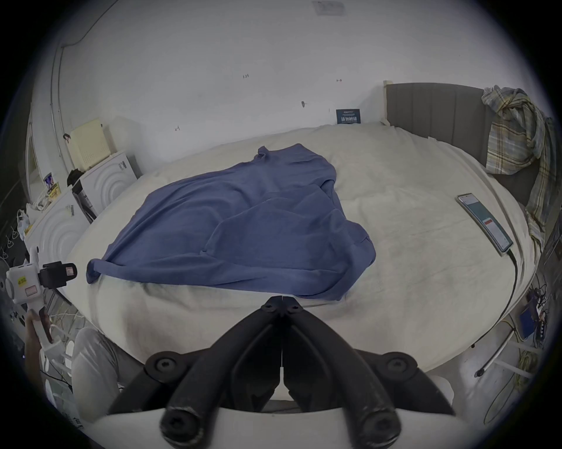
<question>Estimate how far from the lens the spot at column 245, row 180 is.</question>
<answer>39.5 centimeters</answer>
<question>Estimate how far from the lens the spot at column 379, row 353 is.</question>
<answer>10.7 centimeters</answer>
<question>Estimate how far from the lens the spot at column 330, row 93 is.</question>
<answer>85.6 centimeters</answer>
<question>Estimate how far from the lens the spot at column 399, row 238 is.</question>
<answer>19.4 centimeters</answer>
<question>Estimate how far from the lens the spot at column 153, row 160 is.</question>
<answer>117.8 centimeters</answer>
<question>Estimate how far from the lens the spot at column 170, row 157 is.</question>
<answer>117.0 centimeters</answer>
